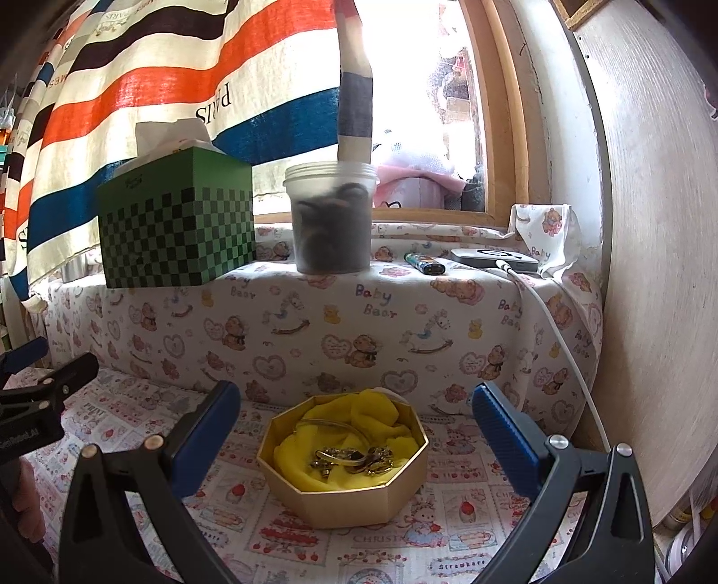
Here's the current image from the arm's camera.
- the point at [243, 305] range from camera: 0.253 metres
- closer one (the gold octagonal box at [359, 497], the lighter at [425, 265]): the gold octagonal box
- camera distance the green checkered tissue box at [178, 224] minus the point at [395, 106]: -0.161 metres
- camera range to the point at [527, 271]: 0.254 metres
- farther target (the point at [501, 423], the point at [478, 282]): the point at [478, 282]
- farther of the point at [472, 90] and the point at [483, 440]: the point at [472, 90]
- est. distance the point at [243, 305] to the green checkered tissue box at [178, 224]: 0.103 metres
